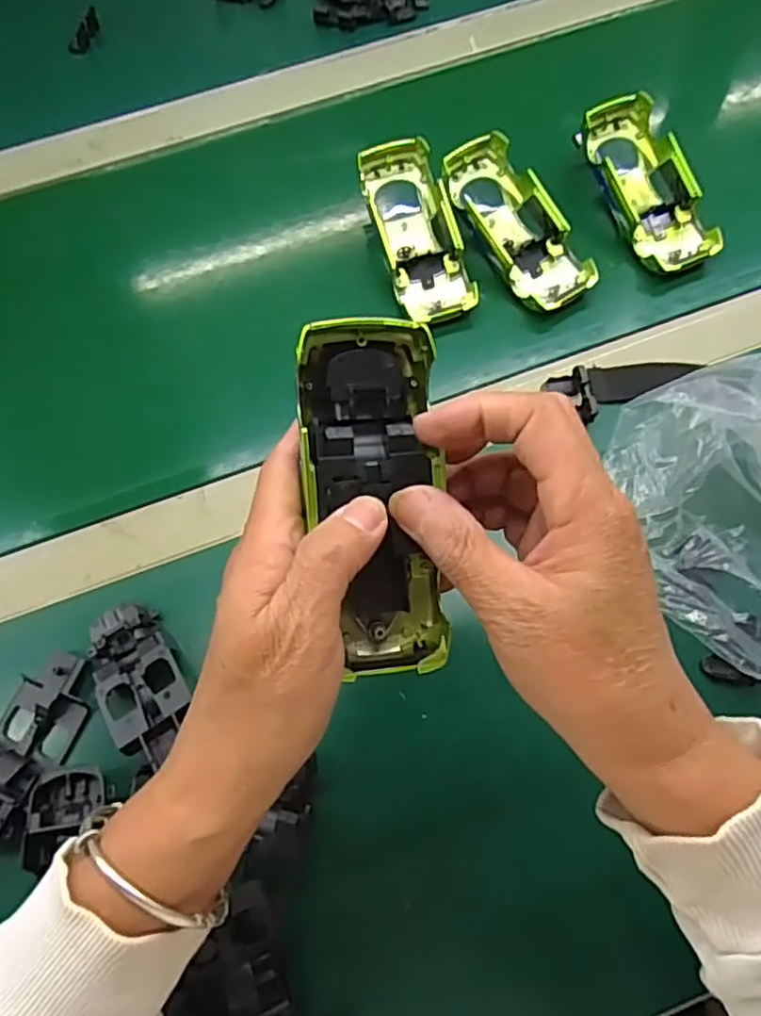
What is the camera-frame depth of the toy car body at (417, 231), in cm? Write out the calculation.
Edges: (389, 141), (447, 321)
Real span parallel to the image plane ≈ 13.5 cm
Apparent span = √((447 - 389)² + (321 - 141)²) = 189 px
Focal length ≈ 670 px
Depth = focal length · real span / apparent span = 670 · 13.5 / 189 = 47.9 cm
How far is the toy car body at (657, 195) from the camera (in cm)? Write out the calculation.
Edges: (606, 101), (690, 270)
Real span parallel to the image plane ≈ 13.7 cm
Apparent span = √((690 - 606)² + (270 - 101)²) = 189 px
Depth = focal length · real span / apparent span = 670 · 13.7 / 189 = 48.6 cm
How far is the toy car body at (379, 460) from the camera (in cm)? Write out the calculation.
Edges: (364, 317), (384, 674)
Real span parallel to the image plane ≈ 13.7 cm
Apparent span = √((384 - 364)² + (674 - 317)²) = 358 px
Depth = focal length · real span / apparent span = 670 · 13.7 / 358 = 25.6 cm
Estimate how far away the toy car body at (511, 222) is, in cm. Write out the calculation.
Edges: (464, 143), (570, 304)
Real span parallel to the image plane ≈ 13.7 cm
Apparent span = √((570 - 464)² + (304 - 143)²) = 193 px
Depth = focal length · real span / apparent span = 670 · 13.7 / 193 = 47.6 cm
